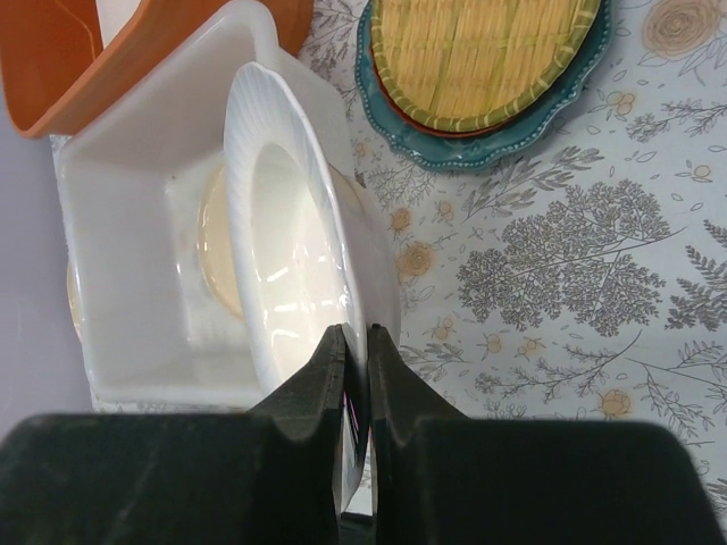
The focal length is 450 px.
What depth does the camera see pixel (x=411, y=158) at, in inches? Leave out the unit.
14.3
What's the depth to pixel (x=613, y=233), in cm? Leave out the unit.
30.1
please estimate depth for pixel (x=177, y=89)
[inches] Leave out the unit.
16.1
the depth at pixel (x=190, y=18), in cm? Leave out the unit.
35.9
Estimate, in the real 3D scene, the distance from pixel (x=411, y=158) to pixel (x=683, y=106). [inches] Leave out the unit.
7.2
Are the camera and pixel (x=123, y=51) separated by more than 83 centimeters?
Nope.
